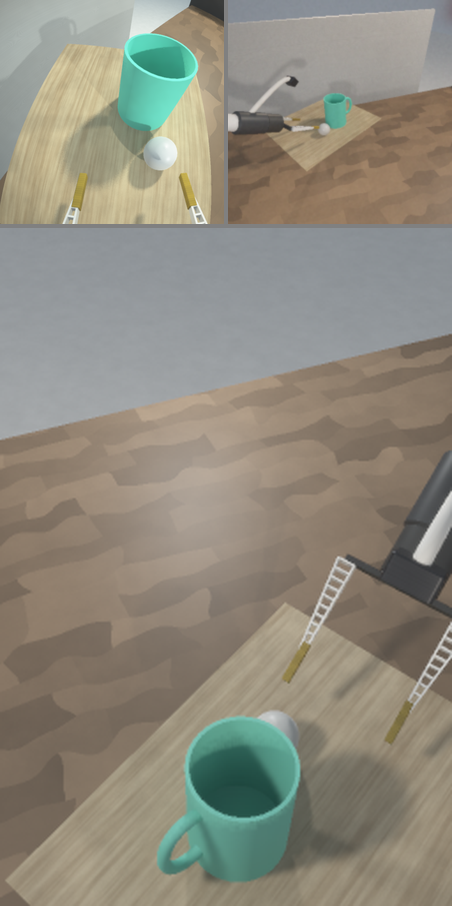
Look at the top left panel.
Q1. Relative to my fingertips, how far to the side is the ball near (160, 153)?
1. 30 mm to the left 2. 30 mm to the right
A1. 2.

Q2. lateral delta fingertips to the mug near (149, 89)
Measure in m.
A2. 0.014 m to the right

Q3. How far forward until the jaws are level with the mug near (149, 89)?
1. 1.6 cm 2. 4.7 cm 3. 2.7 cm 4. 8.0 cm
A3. 2.

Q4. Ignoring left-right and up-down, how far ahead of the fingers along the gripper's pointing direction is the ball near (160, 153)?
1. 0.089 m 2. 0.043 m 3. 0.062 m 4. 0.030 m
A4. 4.

